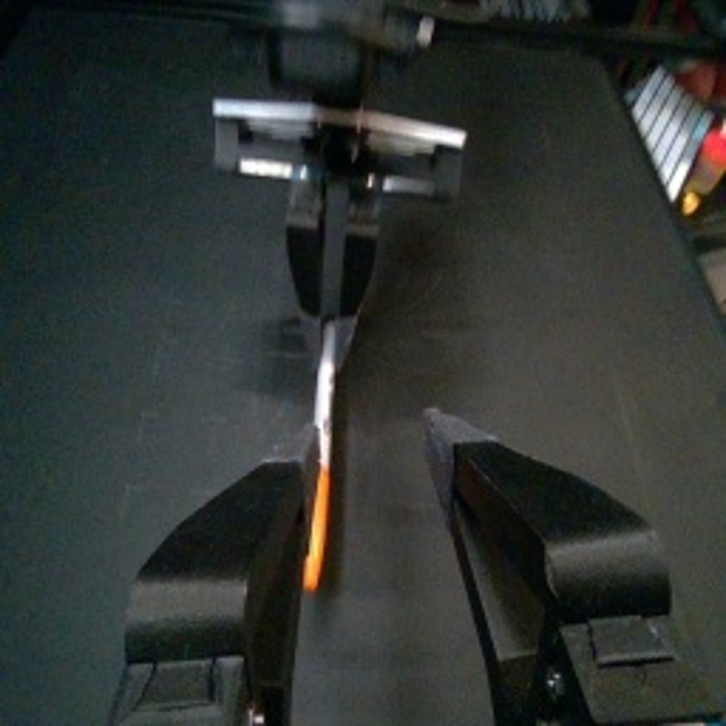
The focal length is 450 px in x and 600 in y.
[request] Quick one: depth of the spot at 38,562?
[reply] 0.261 m.
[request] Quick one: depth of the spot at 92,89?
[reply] 0.453 m.
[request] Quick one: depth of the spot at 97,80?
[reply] 0.460 m.
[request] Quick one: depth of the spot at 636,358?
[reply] 0.352 m.
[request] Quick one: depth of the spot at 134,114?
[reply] 0.439 m.
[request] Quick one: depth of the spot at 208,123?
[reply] 0.440 m.
